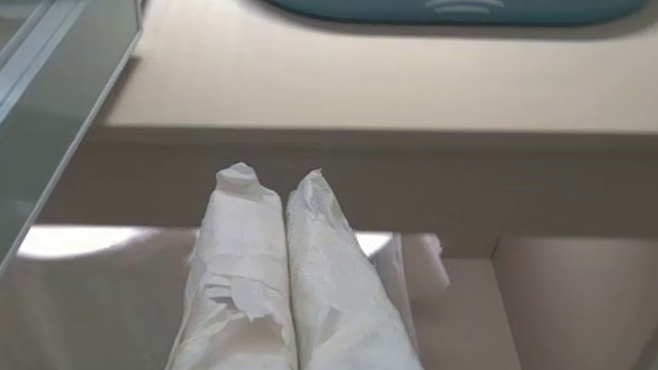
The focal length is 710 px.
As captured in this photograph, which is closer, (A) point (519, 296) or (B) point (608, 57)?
(B) point (608, 57)

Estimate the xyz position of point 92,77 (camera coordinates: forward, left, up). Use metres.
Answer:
(0.441, 0.148, 0.067)

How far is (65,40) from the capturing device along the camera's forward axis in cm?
40.2

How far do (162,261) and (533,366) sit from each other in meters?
0.481

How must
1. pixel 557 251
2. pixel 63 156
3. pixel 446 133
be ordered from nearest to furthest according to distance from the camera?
pixel 63 156 < pixel 446 133 < pixel 557 251

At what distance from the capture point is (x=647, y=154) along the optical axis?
0.511 meters

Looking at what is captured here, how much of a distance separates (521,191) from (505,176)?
0.021m

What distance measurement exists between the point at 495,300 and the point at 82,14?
760mm

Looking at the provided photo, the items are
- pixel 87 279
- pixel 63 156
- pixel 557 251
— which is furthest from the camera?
pixel 557 251

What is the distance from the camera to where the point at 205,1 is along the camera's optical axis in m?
0.583

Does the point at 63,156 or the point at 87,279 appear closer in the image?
the point at 63,156

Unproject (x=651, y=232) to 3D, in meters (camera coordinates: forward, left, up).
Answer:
(0.568, -0.233, -0.037)

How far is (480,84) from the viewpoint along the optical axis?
52.2cm

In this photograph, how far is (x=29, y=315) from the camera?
72.9cm

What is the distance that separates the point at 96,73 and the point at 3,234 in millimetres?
152

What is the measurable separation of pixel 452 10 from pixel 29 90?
1.091ft

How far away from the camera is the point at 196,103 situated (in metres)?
0.479

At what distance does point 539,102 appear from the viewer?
20.08 inches

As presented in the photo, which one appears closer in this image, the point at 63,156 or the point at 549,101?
the point at 63,156

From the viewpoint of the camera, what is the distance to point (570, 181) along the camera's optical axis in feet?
1.712

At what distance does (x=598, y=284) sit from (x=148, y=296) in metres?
0.456

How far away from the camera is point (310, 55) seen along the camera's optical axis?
53.5cm

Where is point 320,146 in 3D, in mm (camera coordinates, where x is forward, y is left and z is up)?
(479, 8, 25)
